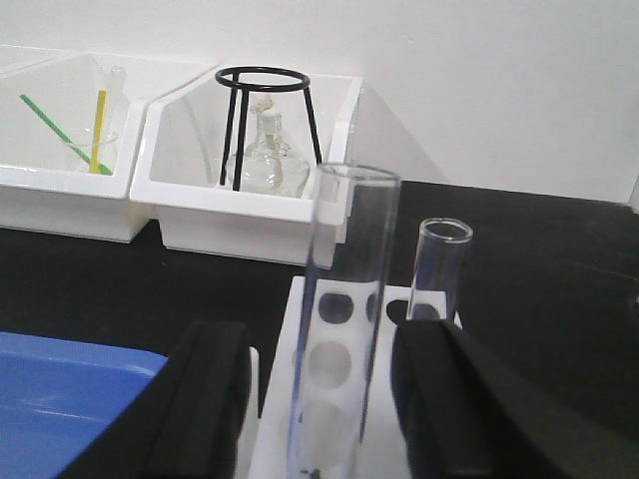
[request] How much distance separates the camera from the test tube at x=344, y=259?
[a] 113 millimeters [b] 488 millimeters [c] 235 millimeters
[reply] a
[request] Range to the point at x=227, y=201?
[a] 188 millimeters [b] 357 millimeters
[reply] b
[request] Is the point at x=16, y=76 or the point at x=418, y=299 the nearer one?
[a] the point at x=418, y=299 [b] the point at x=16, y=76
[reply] a
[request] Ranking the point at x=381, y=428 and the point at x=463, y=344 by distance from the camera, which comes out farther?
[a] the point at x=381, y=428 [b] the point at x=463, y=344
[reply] a
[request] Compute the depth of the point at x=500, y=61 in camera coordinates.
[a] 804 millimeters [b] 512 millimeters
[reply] b
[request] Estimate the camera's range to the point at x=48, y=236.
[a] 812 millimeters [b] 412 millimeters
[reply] b
